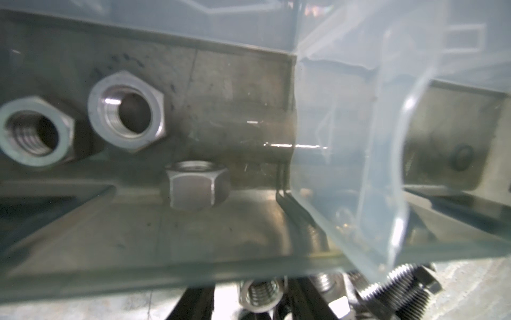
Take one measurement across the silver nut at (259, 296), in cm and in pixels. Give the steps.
True size ≈ 2.4 cm
Edge pixels: (238, 298), (283, 294)
Apparent size = √((283 - 238)² + (298 - 294)²) = 45 px
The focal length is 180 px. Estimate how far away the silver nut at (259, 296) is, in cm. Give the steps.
Distance = focal length × true size / apparent size = 180 × 2.4 / 45 = 9.6 cm
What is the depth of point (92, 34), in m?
0.066
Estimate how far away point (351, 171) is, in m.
0.046
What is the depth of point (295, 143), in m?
0.085
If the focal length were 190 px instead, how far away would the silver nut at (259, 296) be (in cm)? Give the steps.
Distance = focal length × true size / apparent size = 190 × 2.4 / 45 = 10.1 cm
